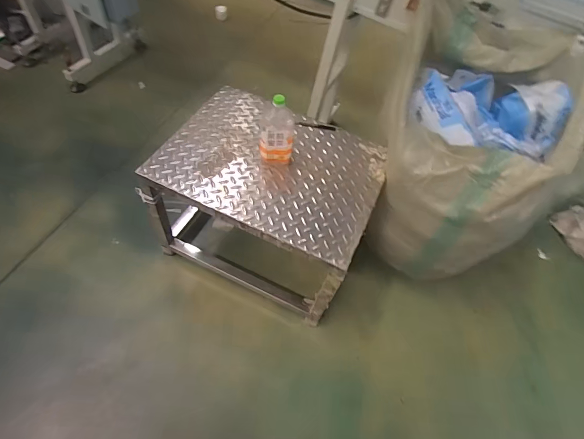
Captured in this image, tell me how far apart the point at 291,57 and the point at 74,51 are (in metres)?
1.405

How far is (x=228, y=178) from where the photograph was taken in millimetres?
1008

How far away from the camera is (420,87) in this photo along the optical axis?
3.448 ft

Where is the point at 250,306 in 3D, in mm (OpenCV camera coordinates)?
(-150, 317, 1277)

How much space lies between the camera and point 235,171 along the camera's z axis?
1.028m

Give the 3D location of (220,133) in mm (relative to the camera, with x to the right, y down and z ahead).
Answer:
(-234, -283, 1158)

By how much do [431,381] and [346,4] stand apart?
130.2 centimetres

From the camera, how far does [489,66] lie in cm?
103.6

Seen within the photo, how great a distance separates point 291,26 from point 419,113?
1810 millimetres

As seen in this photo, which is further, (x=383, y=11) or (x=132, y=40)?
(x=132, y=40)

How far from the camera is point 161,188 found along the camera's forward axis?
99.9 centimetres

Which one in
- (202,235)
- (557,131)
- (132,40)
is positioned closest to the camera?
(557,131)

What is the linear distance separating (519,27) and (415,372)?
3.742ft

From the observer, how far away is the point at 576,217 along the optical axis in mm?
1636

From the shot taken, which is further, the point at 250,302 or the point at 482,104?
the point at 250,302

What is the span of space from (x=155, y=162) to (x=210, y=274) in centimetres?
49.6

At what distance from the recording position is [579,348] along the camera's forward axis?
4.457ft

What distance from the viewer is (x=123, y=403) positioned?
1151 millimetres

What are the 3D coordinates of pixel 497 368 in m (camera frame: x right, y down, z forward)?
(0.729, 0.528, 1.246)

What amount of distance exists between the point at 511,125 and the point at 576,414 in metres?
1.067

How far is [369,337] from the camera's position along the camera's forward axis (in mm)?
1282

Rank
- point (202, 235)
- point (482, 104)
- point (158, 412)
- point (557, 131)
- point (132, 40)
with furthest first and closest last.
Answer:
point (132, 40)
point (202, 235)
point (158, 412)
point (482, 104)
point (557, 131)

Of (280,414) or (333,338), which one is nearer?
(280,414)
